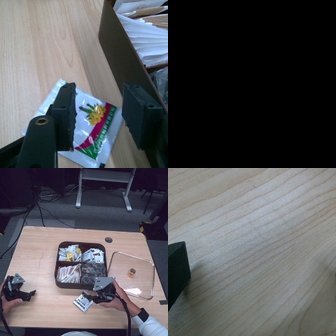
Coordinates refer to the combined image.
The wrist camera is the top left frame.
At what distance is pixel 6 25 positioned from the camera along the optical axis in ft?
0.737

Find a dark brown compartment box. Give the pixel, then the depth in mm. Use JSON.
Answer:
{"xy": [119, 59], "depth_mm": 165}

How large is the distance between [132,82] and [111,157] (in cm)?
7.6

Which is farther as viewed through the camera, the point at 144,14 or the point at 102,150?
the point at 144,14

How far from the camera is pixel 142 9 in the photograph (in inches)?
7.66

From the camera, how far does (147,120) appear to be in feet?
0.235

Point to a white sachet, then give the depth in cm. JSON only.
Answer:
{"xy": [92, 129], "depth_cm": 15.6}

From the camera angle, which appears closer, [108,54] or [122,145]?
[122,145]

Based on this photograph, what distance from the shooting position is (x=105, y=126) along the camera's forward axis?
0.157m

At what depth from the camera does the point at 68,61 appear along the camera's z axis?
200mm

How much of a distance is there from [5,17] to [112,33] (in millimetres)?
172

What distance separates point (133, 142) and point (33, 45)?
173 millimetres

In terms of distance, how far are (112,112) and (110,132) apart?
0.070 ft

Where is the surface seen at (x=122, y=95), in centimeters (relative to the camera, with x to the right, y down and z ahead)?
(4.5, 1.4, 18.0)

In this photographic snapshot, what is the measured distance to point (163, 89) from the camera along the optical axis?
126 mm

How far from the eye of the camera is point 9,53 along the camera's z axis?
0.201 metres

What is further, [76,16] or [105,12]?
[76,16]

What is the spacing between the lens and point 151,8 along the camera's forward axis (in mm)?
197

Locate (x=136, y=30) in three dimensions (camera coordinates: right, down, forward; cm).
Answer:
(5.6, -5.6, 15.9)
